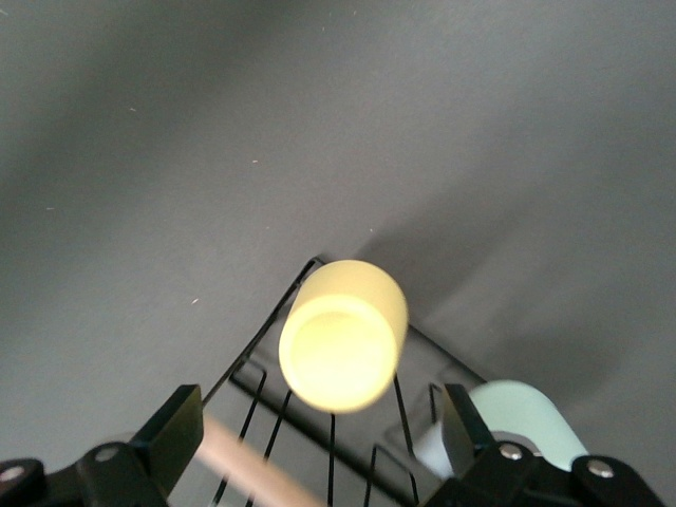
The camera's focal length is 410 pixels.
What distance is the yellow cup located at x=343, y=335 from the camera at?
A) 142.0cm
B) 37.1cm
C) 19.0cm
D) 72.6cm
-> C
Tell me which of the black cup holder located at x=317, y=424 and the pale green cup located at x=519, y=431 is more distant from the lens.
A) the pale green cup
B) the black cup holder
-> B
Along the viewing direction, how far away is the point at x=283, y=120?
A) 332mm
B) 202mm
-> A
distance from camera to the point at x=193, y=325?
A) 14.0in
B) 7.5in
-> A
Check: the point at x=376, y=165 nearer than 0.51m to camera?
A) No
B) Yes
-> B
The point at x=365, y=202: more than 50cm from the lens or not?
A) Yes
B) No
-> B
